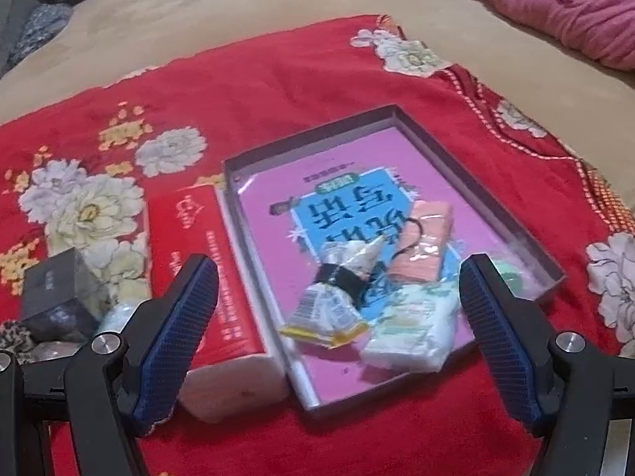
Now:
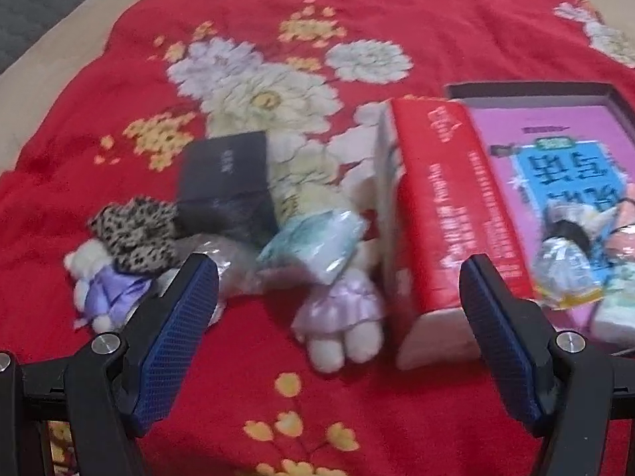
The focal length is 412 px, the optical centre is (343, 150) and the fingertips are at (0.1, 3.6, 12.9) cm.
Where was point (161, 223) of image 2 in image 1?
[23, 340]
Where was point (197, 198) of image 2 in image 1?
[37, 314]
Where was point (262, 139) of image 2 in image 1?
[72, 255]
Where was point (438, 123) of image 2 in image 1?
[183, 212]
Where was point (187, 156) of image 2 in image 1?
[27, 281]
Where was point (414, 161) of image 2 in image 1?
[160, 253]
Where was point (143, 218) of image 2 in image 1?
[13, 338]
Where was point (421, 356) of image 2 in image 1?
[211, 411]
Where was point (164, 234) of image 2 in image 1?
[25, 348]
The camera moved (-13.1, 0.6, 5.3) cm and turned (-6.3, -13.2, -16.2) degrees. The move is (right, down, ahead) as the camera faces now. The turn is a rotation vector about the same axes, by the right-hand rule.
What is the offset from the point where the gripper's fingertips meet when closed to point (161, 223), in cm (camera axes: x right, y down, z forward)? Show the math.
In image 1: (23, 340)
Lens distortion: too large to triangulate
Estimated depth ≈ 31.9 cm
Right of the camera ≈ -15.3 cm
Down from the camera ≈ 6.1 cm
From the fingertips = (right, down, depth) − fingertips = (-15.3, 6.1, 31.9) − (0.1, 3.6, 12.9) = (-15.4, 2.5, 19.0) cm
Between the fingers? no
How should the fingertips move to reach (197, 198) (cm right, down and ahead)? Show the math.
In image 1: (37, 314)
Lens distortion: too large to triangulate
Estimated depth ≈ 28.9 cm
Right of the camera ≈ -10.7 cm
Down from the camera ≈ 3.5 cm
From the fingertips = (right, down, depth) − fingertips = (-10.7, 3.5, 28.9) − (0.1, 3.6, 12.9) = (-10.8, -0.1, 16.0) cm
Between the fingers? no
